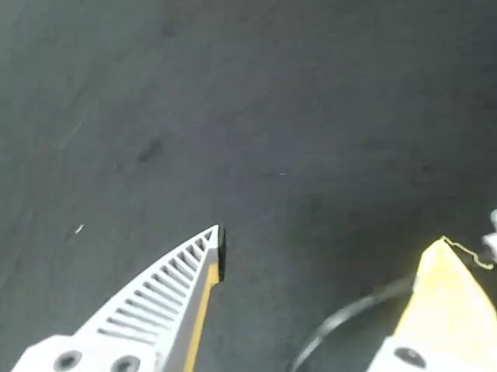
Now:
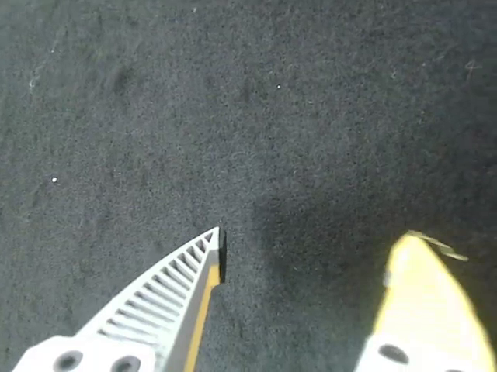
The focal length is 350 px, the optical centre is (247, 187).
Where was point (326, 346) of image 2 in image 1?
out of view
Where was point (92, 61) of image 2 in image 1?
[117, 136]
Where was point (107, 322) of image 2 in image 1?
on the gripper
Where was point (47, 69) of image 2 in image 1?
[74, 137]
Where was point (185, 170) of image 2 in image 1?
hidden
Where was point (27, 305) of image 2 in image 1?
hidden
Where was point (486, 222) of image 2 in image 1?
hidden
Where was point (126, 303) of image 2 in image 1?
on the gripper
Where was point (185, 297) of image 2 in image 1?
on the gripper
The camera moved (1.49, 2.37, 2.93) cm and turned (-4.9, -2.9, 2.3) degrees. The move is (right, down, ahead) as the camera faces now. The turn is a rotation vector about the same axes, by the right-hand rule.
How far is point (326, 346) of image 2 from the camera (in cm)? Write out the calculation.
Match in image 1: out of view, so can't triangulate
Estimated depth ≈ 14.4 cm
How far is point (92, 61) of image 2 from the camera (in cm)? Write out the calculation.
Match in image 1: (117, 136)
Lens distortion: small
With the camera's turn undone = (117, 136) rotated by (4.9, 2.9, -2.3) degrees = (132, 111)
Shift in y = 111 - 61 = 50 px
Pixels from centre = 111 - 187 = -76 px
Depth = (focal length * move down - pixels from centre * move ahead) / shift = (350 * 2.37 - (-76) * 2.93) / 50 = (829.5 - (-222.68)) / 50 = 1052.18 / 50 = 21.0 cm
